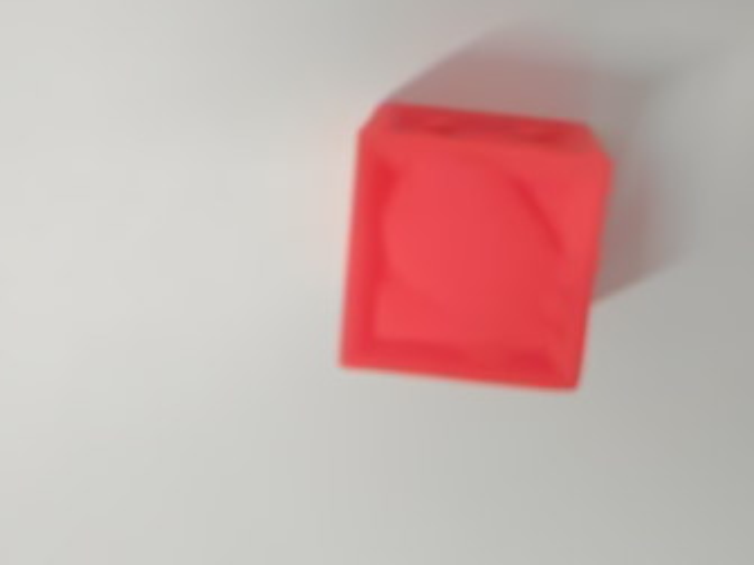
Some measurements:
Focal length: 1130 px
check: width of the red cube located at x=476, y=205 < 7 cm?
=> Yes
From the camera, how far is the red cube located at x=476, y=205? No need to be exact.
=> 10 in
